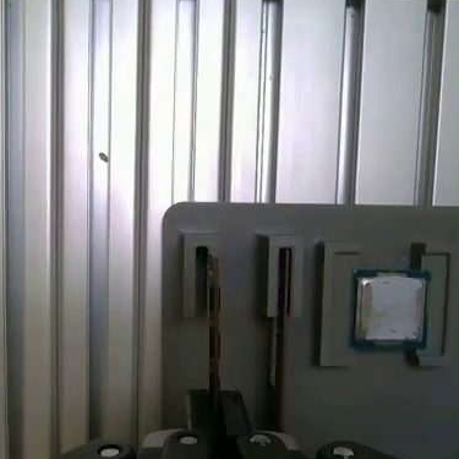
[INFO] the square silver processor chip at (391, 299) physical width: 0.032 m
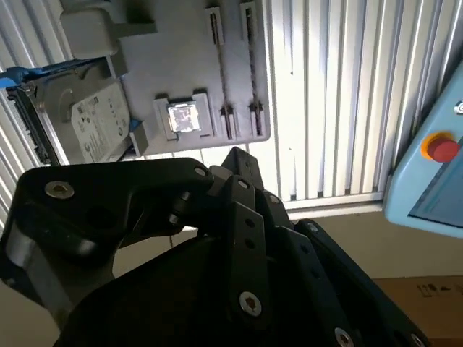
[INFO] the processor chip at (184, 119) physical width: 0.035 m
